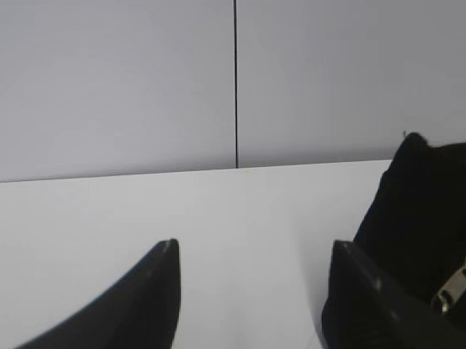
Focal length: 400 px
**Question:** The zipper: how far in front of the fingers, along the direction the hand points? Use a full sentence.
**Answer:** The forward distance from the fingertips along the approach axis to the zipper is 6.2 cm.

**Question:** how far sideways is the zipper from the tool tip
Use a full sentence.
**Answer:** Measured sideways from the fingers, the position of the zipper is 9.9 cm right.

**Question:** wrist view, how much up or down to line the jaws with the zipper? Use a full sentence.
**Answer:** The gripper-frame vertical offset from the gripper line to the zipper comes out to 4.8 cm down.

